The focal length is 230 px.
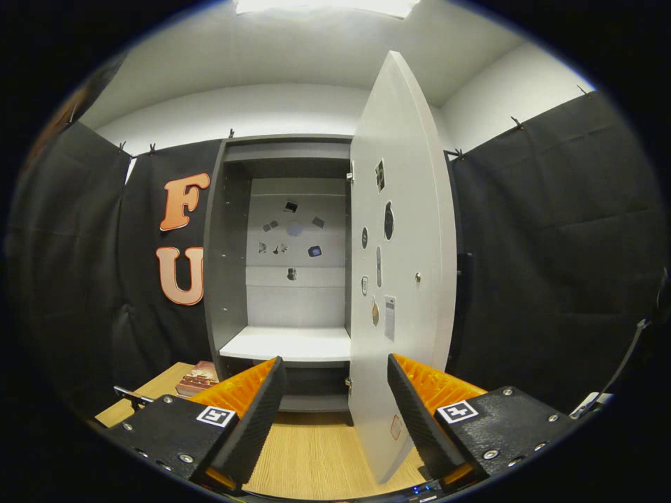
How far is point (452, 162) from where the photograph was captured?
3.987 ft

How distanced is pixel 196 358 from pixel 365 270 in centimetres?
109.9

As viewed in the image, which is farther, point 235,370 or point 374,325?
point 235,370

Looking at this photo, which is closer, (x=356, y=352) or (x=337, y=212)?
(x=356, y=352)

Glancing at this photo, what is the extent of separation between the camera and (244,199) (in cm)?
72.8

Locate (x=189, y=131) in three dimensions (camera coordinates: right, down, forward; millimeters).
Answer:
(-1111, -1058, 1210)

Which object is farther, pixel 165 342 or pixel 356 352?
pixel 165 342

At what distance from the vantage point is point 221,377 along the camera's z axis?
456 mm

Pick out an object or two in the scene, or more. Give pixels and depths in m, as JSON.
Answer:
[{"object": "smooth white cabinet door", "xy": [404, 279], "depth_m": 0.221}]

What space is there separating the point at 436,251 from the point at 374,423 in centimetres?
33.3

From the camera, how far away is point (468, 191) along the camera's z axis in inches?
43.54

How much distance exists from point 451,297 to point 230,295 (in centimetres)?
61.6

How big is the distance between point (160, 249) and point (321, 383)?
1.046 m

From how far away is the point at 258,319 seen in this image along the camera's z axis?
76.4 centimetres

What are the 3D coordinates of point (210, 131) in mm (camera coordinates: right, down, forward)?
(-932, -1034, 1265)

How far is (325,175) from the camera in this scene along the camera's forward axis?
740mm

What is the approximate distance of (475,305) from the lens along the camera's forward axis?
39.96 inches

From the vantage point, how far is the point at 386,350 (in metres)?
0.254
